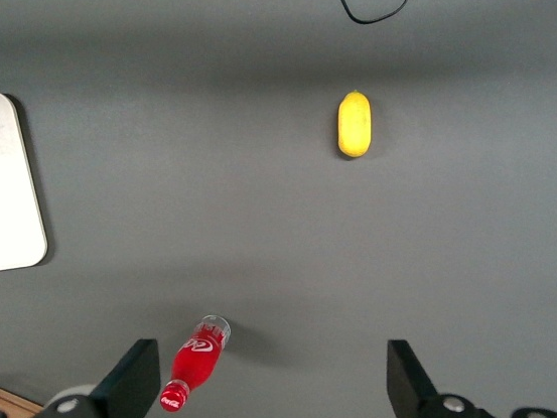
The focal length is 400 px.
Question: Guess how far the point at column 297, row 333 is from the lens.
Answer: The point at column 297, row 333 lies at roughly 60.6 cm from the camera.

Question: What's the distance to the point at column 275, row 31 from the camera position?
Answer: The range from the camera to the point at column 275, row 31 is 54.6 cm.

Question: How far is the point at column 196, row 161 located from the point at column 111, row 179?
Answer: Between the point at column 196, row 161 and the point at column 111, row 179, the distance is 12.9 cm.

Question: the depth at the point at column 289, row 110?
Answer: In camera coordinates, the point at column 289, row 110 has a depth of 56.1 cm.

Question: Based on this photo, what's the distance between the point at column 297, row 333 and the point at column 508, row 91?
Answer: The point at column 297, row 333 and the point at column 508, row 91 are 45.8 cm apart.

